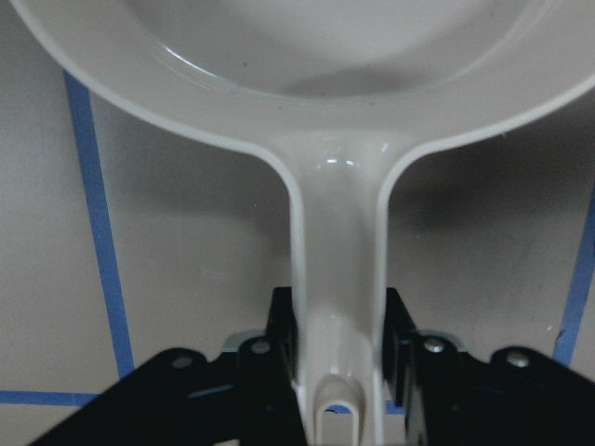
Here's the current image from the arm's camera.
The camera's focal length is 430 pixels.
Query: Based on this photo, what's the distance between point x=358, y=155 and point x=191, y=19 (cm)?
Result: 9.3cm
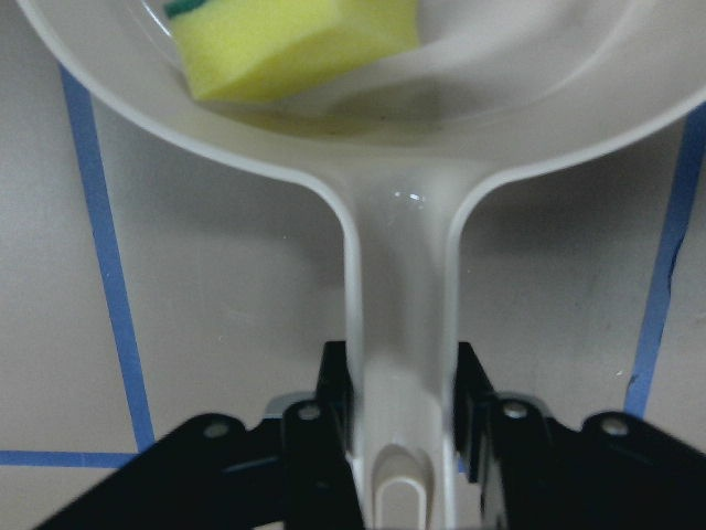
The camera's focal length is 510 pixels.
Query: Based on this photo, what's the distance between point x=118, y=400 and point x=236, y=215 (cm)?
Result: 11.2cm
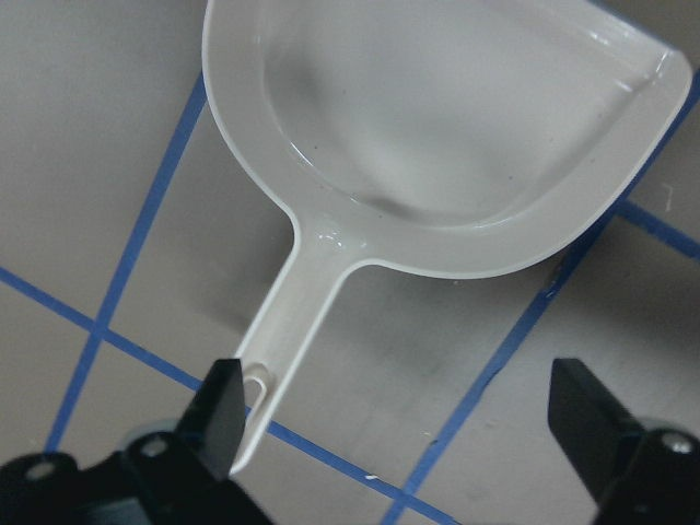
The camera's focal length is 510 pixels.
Query: Based on this photo, what's the distance between point x=633, y=330 and point x=315, y=183 (cm)?
Result: 20.8cm
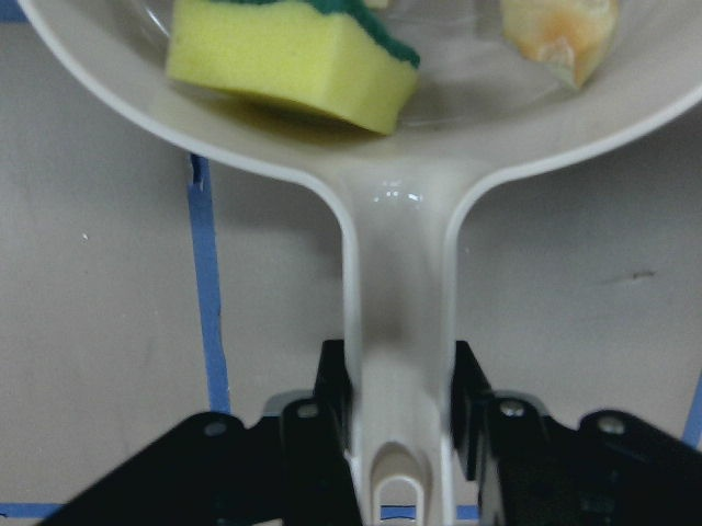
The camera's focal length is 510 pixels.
Query: Based on this photo, what's the distance between point x=355, y=315 and point x=120, y=76 (cm)?
Result: 9.3cm
